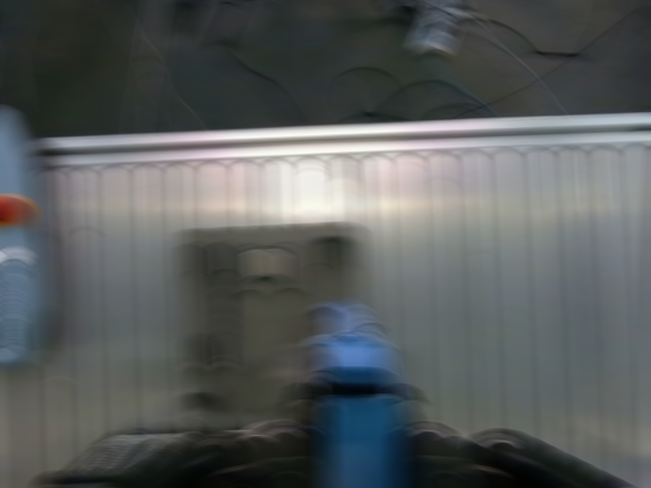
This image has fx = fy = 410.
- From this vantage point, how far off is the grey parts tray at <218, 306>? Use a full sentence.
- The distance from the camera to the grey parts tray at <218, 306> comes out to 477 millimeters.
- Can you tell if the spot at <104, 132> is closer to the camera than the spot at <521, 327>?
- no
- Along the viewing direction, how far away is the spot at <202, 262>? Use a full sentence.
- Along the camera's viewing axis, the spot at <202, 262> is 477 millimeters out.
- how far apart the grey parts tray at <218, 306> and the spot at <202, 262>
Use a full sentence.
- A string stretched from the grey parts tray at <218, 306> to the spot at <202, 262> would measure 56 millimeters.
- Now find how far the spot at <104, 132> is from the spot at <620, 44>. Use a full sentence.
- The segment joining the spot at <620, 44> and the spot at <104, 132> has a length of 1758 millimeters.
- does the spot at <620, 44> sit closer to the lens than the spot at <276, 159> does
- no
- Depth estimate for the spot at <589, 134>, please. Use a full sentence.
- The spot at <589, 134> sits 491 millimeters from the camera.
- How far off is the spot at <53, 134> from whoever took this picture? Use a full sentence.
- From the lens, the spot at <53, 134> is about 1347 millimeters away.
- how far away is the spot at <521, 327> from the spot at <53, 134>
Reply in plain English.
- Straight-line distance, the spot at <53, 134> to the spot at <521, 327>: 1514 millimeters.
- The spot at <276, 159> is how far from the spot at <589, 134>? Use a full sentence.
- The vector from the spot at <589, 134> to the spot at <276, 159> has a length of 385 millimeters.
